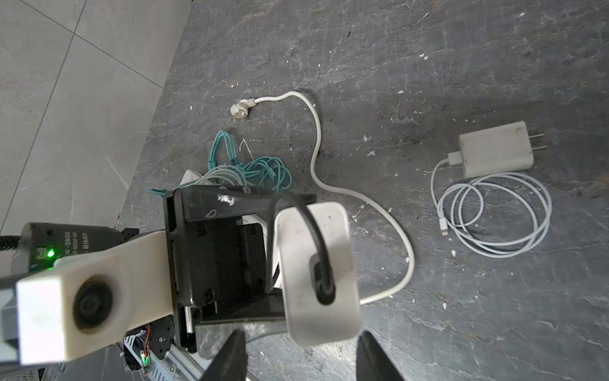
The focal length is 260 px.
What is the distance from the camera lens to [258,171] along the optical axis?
451 mm

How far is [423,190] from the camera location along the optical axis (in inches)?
12.76

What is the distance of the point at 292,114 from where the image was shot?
0.450 metres

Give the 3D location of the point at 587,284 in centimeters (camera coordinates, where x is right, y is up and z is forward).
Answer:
(26.5, -8.2, 24.1)

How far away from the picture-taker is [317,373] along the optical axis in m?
0.339

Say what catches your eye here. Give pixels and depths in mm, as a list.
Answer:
- wall plug (239,108): 484 mm

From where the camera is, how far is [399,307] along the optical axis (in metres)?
0.309

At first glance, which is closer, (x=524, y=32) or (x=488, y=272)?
(x=488, y=272)

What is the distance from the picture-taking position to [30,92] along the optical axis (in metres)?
0.540

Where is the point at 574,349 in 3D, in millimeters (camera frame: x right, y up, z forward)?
(248, -137, 235)

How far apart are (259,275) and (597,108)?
0.366 meters

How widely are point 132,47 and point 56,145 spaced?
29.6 cm

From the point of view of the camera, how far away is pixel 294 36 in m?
0.485

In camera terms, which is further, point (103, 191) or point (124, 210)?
point (103, 191)

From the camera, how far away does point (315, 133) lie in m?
0.420

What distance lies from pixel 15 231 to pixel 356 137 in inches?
30.44

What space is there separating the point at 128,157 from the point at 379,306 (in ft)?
2.484

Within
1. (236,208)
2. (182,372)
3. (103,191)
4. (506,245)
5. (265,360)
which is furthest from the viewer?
(103,191)
